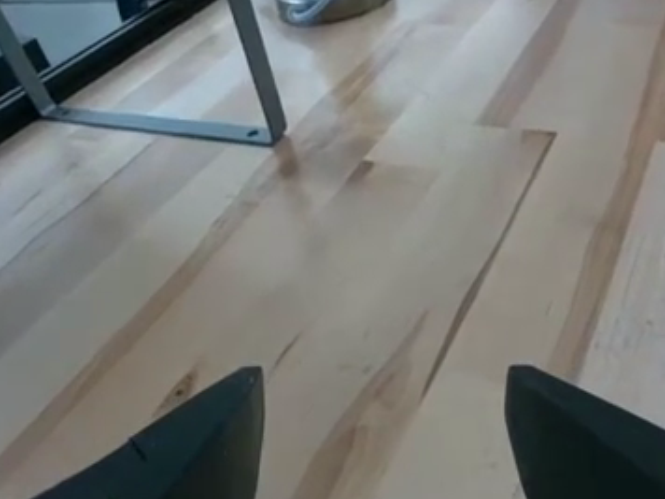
The surface at (445,225) has a depth from the camera of 26.2 cm.
Seen from the camera, the surface at (84,225) lies at a depth of 32.2 cm.
From where the picture was taken, the surface at (213,148) is about 35.8 cm away.
Looking through the camera, the surface at (365,277) is about 24.7 cm away.
The camera sees the surface at (641,128) at a depth of 28.9 cm.
The distance from the camera to the surface at (602,292) comes out to 21.6 cm.
